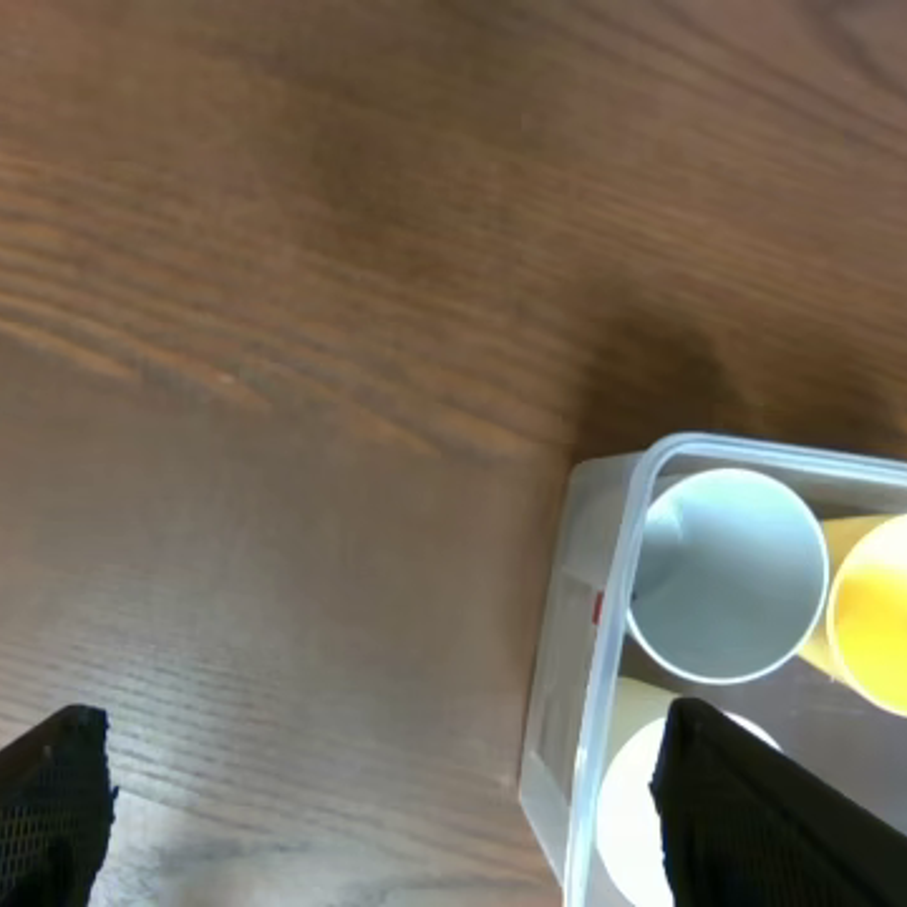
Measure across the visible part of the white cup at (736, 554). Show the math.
True size ~ 7.7 cm
Edge pixels: (712, 681), (752, 471)
Size in the image = sqrt((752 - 712)**2 + (681 - 471)**2) = 214 px
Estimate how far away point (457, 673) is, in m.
0.369
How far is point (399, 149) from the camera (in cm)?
36.3
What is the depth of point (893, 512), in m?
0.324
